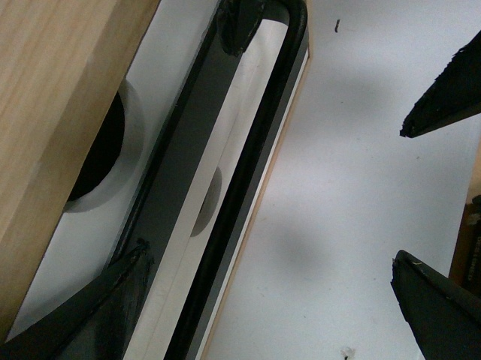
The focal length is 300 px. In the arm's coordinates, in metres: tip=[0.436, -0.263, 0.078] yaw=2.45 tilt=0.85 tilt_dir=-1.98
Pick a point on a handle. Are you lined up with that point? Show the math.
Handle: at (242, 188)
Going straight down, the gripper lands at: (304, 261)
Error right in the picture ≈ -0.013 m
Error up in the picture ≈ 0.025 m
Picture right, in the arm's axes = (cos(yaw), sin(yaw)) = (cos(2.45), sin(2.45)) = (-0.770, 0.638)
Picture up, in the arm's axes = (-sin(yaw), cos(yaw)) = (-0.638, -0.770)
Move = error right × picture right + error up × picture up = -0.013 × (-0.770, 0.638) + 0.025 × (-0.638, -0.770) = (-0.006, -0.028) m
Goal = tip + move = (0.436, -0.263) + (-0.006, -0.028) = (0.430, -0.291) m
Length of the move = √((-0.006)² + (-0.028)²) = 0.029 m
Lined up (within 0.02 m)? 0.029 ≥ 0.02, so no
